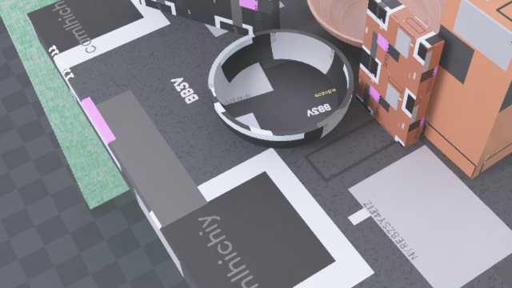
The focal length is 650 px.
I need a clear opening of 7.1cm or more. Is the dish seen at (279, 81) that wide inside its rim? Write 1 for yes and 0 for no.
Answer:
1
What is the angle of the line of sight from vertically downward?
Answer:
About 37°.
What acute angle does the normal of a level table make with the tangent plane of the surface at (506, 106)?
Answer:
About 0°.
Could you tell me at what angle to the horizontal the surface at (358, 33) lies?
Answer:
About 0°.
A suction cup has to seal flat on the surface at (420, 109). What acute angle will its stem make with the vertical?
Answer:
About 90°.
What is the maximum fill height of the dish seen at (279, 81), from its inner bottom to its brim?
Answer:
About 2.6cm.
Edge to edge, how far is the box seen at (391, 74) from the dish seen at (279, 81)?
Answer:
About 0.6cm.
